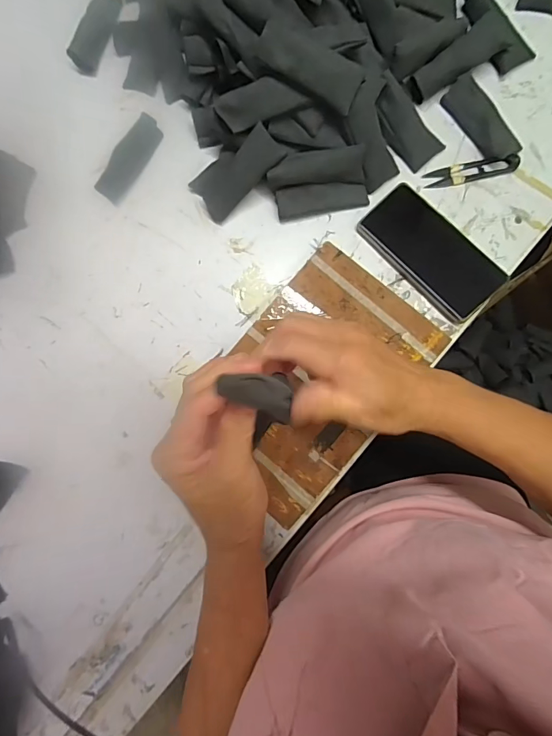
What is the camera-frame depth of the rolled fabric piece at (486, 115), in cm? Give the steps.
Edges: (457, 79), (516, 155)
Actual size across the line of sight ~ 10.6 cm
Apparent size = sqrt((516 - 457)**2 + (155 - 79)**2) = 96 px
Focal length ~ 420 px
Depth = focal length * actual size / apparent size = 420 * 10.6 / 96 = 46.4 cm
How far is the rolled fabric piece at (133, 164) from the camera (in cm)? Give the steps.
Edges: (155, 120), (103, 196)
Actual size across the line of sight ~ 11.1 cm
Apparent size = sqrt((155 - 103)**2 + (196 - 120)**2) = 92 px
Depth = focal length * actual size / apparent size = 420 * 11.1 / 92 = 50.7 cm
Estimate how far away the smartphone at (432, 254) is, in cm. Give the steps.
Edges: (378, 203), (484, 302)
Actual size across the line of sight ~ 15.9 cm
Apparent size = sqrt((484 - 378)**2 + (302 - 203)**2) = 145 px
Depth = focal length * actual size / apparent size = 420 * 15.9 / 145 = 46.1 cm
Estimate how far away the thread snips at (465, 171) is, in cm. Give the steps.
Edges: (422, 178), (520, 159)
Actual size across the line of sight ~ 11.1 cm
Apparent size = sqrt((520 - 422)**2 + (178 - 159)**2) = 100 px
Depth = focal length * actual size / apparent size = 420 * 11.1 / 100 = 46.6 cm
